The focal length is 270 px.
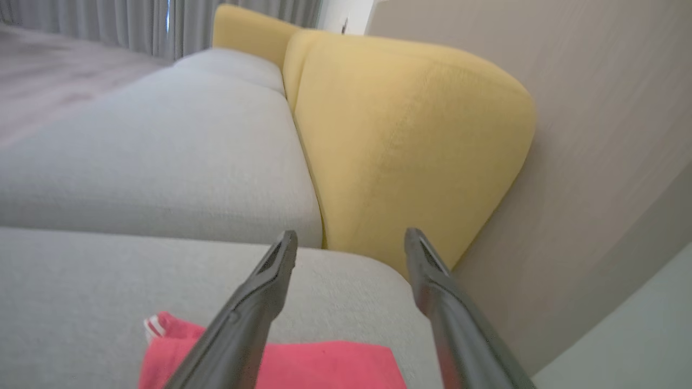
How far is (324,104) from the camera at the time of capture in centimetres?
74.7

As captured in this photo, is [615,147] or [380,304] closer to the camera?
[380,304]

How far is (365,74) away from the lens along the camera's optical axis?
0.512 metres

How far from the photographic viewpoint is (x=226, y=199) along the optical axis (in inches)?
18.09

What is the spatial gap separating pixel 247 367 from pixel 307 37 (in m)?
1.707

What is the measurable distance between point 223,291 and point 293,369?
0.420 ft

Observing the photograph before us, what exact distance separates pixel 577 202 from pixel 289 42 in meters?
2.388

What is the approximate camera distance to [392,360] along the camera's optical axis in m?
0.257

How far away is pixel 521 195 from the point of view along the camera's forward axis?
1.691 feet

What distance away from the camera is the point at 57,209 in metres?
0.363

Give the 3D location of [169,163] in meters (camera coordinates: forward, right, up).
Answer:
(0.466, -0.313, 0.092)

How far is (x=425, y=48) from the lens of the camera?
1.449 feet

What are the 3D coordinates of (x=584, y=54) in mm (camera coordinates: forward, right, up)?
(436, 411, 279)

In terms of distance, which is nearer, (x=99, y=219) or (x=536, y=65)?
(x=99, y=219)

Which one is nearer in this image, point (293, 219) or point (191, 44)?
point (293, 219)

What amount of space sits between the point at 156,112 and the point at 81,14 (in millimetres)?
3209

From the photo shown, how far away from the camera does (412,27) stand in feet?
3.274

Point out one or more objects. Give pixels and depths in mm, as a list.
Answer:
- beige panel wall (594, 135): 411 mm
- garment (324, 367): 205 mm
